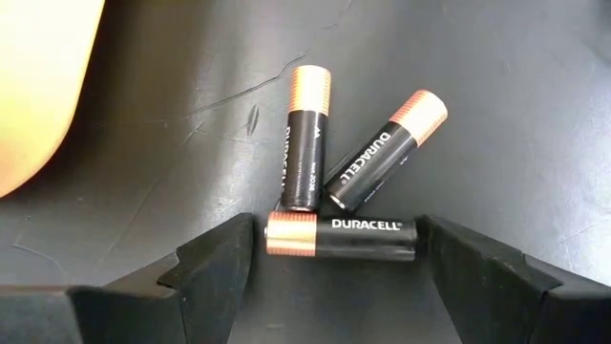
Prompt: Horizontal and vertical move so the jaws point at the copper-topped battery at column 310, row 84, in mm? Answer in JSON. Count right and up as positive.
Response: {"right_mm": -9, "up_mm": 48}

Prompt: How far must the end effector move forward until its tips are level with the copper-topped battery at column 310, row 84, in mm? Answer in JSON.
Response: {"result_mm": 17}

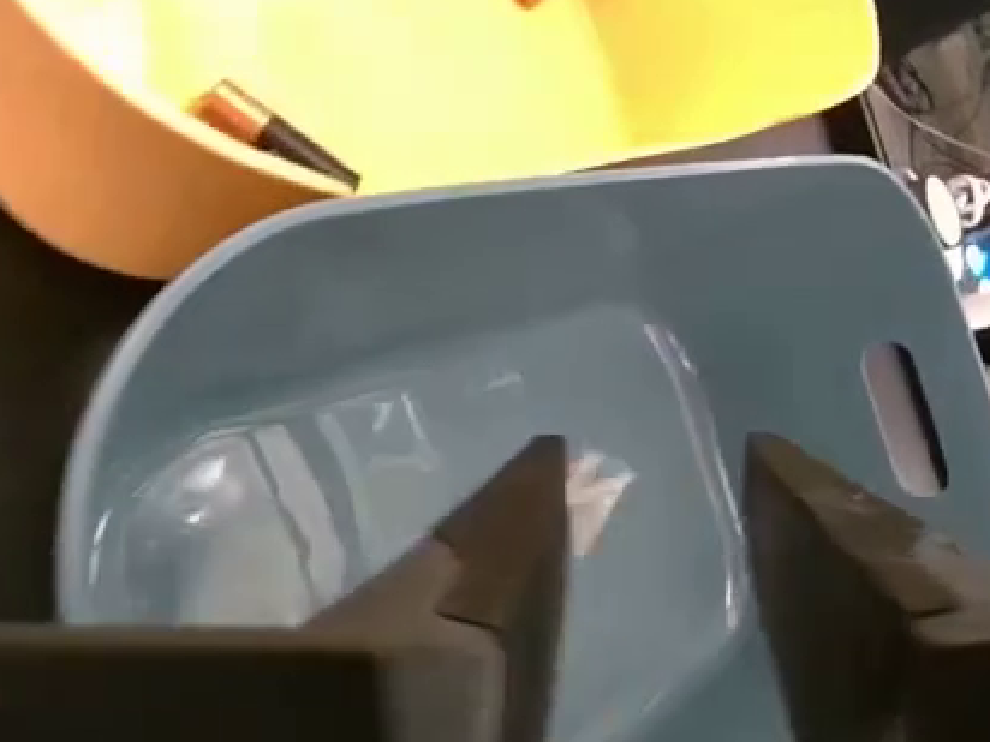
Prompt: Horizontal and vertical move so the jaws point at the yellow plastic tub at column 87, row 8, in mm? Answer in JSON. Positive means right and up.
Response: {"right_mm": -147, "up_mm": 67}

Prompt: How far must the end effector move forward until its tips are level with the yellow plastic tub at column 87, row 8, in mm? Answer in JSON.
Response: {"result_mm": 144}

